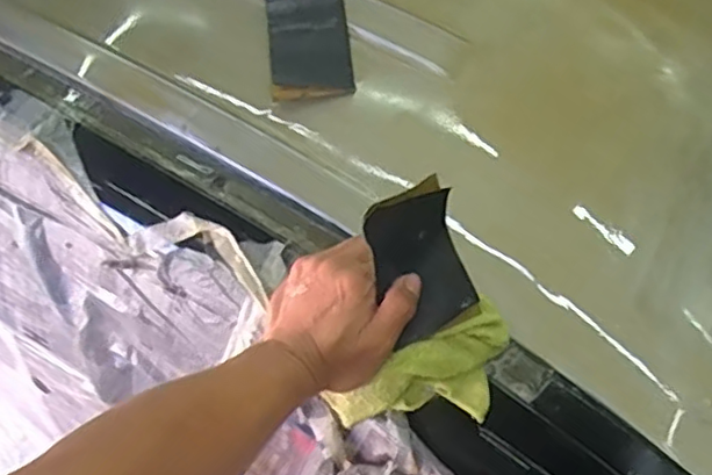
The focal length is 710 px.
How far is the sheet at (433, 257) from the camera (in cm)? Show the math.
Endpoints: (400, 193), (438, 333)
True size ≈ 10.0 cm
Apparent size = √((438 - 400)² + (333 - 193)²) = 145 px
Depth = focal length · true size / apparent size = 710 · 10.0 / 145 = 49.0 cm
